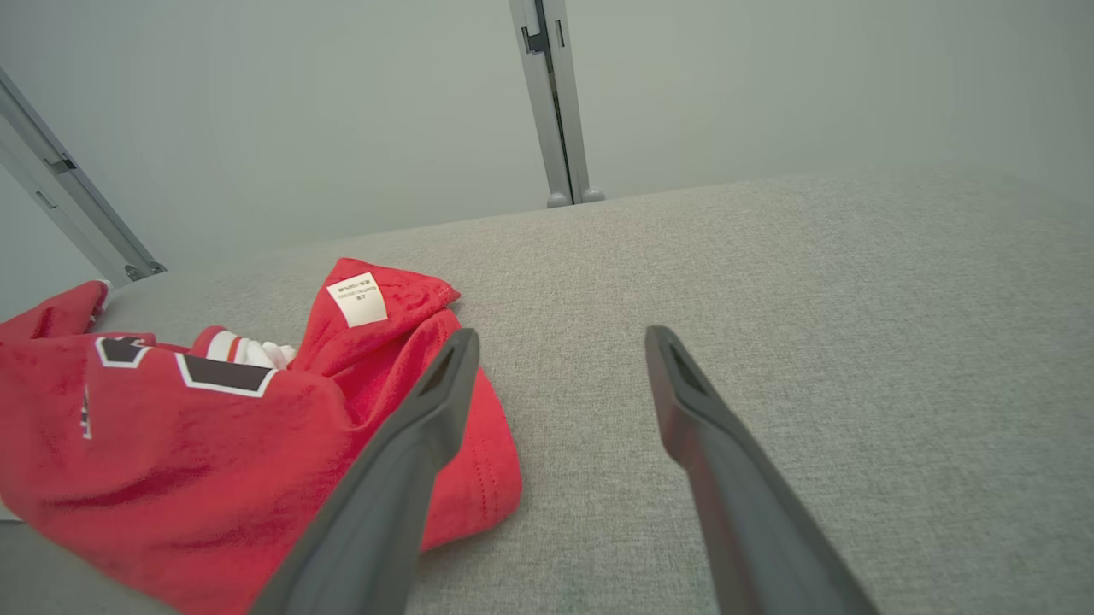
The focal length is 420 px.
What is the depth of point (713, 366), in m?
0.220
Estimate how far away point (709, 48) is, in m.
0.614
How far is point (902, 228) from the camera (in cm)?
28.7
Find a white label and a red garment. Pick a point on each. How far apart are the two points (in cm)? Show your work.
White label: at (355, 293), depth ~ 24.4 cm
Red garment: at (180, 453), depth ~ 17.8 cm
Difference across the image ~ 8.7 cm
Depth difference = 24.4 - 17.8 = 6.6 cm
Total distance = sqrt(difference across the image**2 + depth difference**2) = sqrt(8.7**2 + 6.6**2) = 10.9 cm
